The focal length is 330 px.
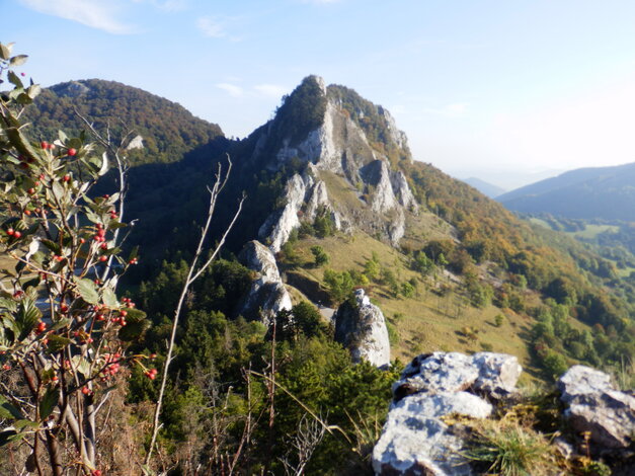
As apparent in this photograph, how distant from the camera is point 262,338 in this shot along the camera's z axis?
1315 inches

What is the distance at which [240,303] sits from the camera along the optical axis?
43.4 meters

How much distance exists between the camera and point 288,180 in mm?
67438

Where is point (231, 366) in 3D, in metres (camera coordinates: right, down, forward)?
(-7.14, 10.62, 27.16)

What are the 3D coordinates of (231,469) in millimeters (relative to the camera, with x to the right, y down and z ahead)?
(-656, 1762, 2494)

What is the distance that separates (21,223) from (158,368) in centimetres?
2687

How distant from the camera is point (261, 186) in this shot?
7225cm

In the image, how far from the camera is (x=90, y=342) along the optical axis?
7.18 feet

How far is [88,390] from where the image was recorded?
213cm

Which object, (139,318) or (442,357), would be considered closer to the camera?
(139,318)

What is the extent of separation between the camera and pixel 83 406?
221 cm

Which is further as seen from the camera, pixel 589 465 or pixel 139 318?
pixel 589 465

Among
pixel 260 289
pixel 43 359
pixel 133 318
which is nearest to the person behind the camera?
pixel 43 359

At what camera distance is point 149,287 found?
54656 mm

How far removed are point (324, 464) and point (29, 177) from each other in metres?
11.5

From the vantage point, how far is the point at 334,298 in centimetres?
4731

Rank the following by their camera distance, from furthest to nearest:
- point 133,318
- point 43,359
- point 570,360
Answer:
point 570,360, point 133,318, point 43,359

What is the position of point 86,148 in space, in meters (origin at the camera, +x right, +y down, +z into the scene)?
(-1.50, -0.58, 2.12)

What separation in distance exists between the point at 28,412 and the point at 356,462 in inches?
189

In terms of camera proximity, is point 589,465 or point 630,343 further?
point 630,343

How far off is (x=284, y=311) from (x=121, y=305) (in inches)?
1348

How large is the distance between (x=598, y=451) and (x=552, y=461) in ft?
2.63

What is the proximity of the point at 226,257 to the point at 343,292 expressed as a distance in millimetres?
23467
